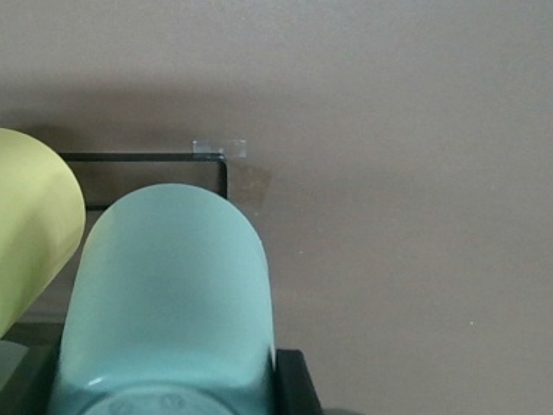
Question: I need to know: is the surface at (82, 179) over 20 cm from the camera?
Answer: Yes

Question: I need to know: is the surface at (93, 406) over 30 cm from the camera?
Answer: No

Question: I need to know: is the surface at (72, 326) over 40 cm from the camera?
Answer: No

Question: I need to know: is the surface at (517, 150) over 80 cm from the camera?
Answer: No

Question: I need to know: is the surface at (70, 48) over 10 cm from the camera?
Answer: Yes

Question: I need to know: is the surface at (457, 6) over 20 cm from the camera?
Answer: Yes

